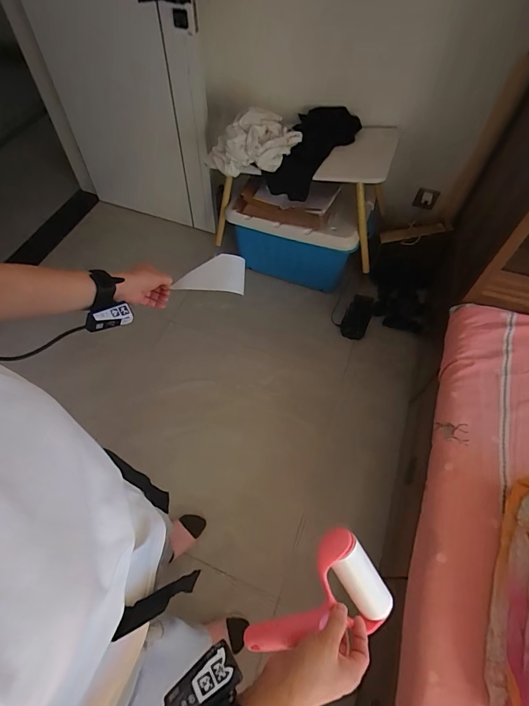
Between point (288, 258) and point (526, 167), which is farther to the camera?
point (288, 258)

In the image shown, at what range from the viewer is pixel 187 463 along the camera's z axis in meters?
1.427

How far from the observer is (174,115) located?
1566mm

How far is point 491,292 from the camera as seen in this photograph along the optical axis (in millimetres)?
1170

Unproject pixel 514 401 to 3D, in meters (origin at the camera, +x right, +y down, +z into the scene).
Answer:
(0.666, 0.127, 1.045)

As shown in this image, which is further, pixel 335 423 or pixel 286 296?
pixel 286 296

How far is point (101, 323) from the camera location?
0.558 m

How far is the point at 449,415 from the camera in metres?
1.015

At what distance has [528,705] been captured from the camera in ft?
1.994

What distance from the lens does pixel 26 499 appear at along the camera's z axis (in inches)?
9.06

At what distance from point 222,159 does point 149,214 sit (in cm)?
85.1

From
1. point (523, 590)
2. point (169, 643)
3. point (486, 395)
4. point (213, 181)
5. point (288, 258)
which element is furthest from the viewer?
point (213, 181)

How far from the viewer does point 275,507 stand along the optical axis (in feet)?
4.245

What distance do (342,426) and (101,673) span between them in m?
1.224

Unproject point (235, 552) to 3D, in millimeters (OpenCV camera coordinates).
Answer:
(-93, 622, 1183)

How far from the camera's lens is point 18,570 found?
20.8 cm

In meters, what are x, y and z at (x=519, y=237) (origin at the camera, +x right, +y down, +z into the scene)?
(0.648, -0.298, 0.987)

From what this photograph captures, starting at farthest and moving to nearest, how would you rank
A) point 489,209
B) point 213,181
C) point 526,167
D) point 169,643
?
point 213,181
point 489,209
point 526,167
point 169,643

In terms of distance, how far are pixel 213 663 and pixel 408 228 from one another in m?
1.676

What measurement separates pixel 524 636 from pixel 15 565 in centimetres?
89.2

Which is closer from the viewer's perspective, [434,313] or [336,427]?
[336,427]

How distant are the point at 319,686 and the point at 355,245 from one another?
134.0cm

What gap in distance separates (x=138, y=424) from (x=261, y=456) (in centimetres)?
51.5
